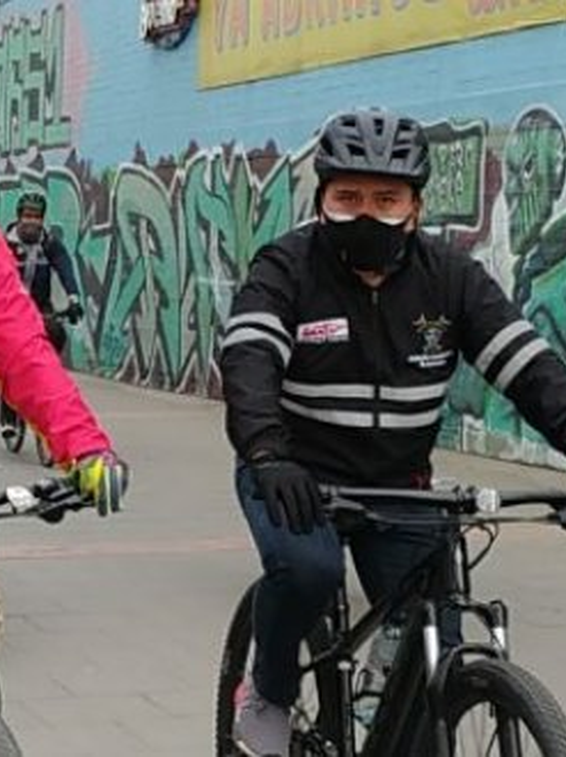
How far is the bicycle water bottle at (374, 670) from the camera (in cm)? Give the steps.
Endpoints: (395, 624), (360, 726)
True size ≈ 24.3 cm
Apparent size = √((395 - 360)² + (726 - 624)²) = 108 px
Focal length ≈ 1770 px
Distance = focal length · true size / apparent size = 1770 · 24.3 / 108 = 398.2 cm
